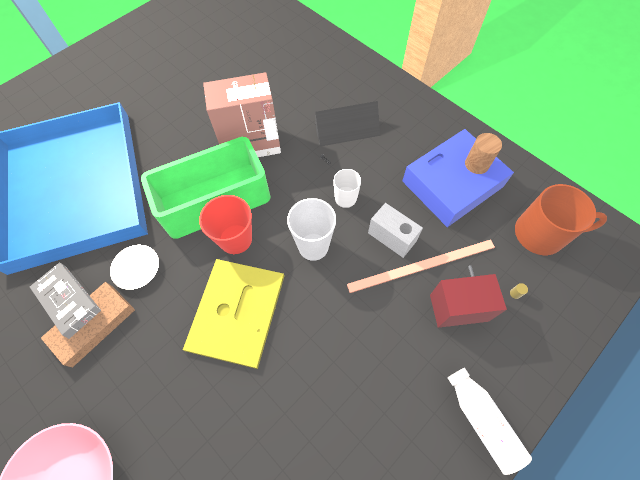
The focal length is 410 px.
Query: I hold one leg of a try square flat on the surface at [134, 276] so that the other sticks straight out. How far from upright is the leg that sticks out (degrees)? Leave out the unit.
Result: 1
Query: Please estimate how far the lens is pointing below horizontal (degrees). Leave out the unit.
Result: 65
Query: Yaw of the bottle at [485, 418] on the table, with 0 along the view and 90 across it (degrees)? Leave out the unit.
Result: 27
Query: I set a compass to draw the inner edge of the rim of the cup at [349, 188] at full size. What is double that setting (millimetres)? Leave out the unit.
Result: 46
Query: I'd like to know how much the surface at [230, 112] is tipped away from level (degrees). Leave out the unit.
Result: 90
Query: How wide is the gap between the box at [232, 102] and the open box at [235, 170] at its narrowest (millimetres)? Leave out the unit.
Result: 11
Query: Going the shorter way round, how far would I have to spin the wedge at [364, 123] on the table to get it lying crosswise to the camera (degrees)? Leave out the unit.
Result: 12
